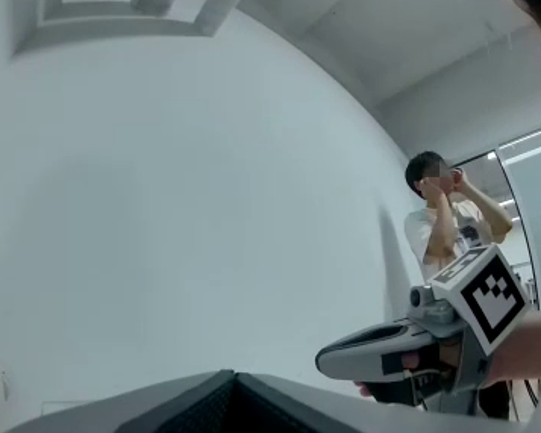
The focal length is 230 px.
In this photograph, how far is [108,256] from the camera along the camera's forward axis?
0.308 meters

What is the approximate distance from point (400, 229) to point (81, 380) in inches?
57.68

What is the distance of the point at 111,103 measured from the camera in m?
0.407

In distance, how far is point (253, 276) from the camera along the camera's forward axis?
1.582 feet

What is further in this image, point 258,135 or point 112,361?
point 258,135

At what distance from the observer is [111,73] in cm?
43.1

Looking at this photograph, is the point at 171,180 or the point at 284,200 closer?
the point at 171,180

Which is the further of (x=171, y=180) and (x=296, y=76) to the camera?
(x=296, y=76)

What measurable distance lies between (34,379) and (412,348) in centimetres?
46.9

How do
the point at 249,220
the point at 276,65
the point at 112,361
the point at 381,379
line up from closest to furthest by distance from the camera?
the point at 381,379
the point at 112,361
the point at 249,220
the point at 276,65

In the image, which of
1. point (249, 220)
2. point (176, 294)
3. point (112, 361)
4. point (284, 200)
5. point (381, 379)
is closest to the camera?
point (381, 379)

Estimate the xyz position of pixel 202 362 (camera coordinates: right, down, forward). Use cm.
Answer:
(-11.7, 25.9, 33.9)

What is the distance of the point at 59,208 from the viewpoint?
28.1cm

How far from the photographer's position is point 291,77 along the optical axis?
99.7 centimetres

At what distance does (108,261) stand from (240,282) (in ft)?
0.846

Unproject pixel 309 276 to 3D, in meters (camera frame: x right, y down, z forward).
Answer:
(0.108, 0.158, 0.601)

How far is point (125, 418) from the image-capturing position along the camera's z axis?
4.3 centimetres

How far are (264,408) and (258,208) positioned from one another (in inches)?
19.90

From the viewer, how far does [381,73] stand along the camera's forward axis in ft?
5.930

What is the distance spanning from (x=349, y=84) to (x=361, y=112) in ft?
1.004

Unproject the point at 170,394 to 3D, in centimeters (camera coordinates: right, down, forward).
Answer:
(-3.5, 6.4, 6.2)

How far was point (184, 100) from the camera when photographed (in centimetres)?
53.8

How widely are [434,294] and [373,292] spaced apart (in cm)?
69.0
